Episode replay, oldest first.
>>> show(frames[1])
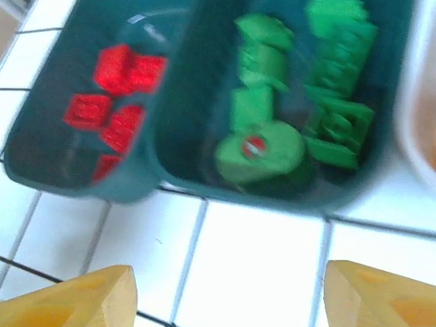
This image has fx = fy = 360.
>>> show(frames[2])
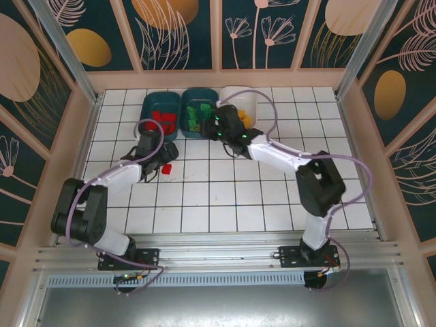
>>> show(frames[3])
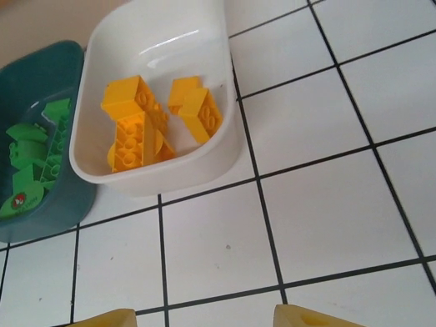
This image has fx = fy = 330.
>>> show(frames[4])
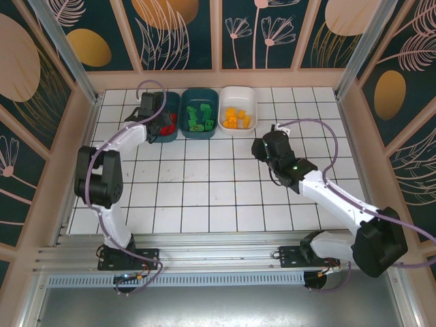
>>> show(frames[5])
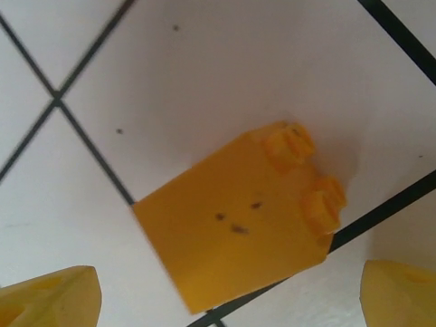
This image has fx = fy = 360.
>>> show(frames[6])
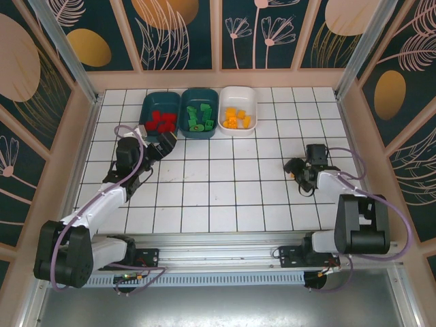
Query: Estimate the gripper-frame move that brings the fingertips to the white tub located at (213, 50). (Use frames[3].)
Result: Right by 1.7 centimetres / up by 6.1 centimetres / forward by 36.3 centimetres
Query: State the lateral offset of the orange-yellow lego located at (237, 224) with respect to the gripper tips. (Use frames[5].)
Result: Right by 0.2 centimetres
